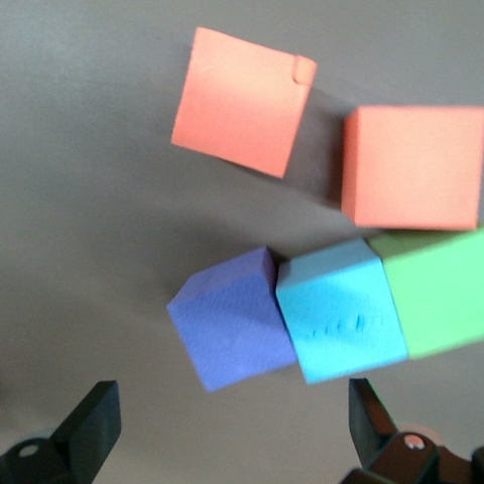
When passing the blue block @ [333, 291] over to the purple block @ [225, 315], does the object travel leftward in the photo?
yes
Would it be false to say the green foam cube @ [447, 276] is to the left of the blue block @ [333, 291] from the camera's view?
yes
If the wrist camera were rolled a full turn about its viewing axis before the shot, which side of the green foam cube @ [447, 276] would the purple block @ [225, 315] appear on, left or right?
left
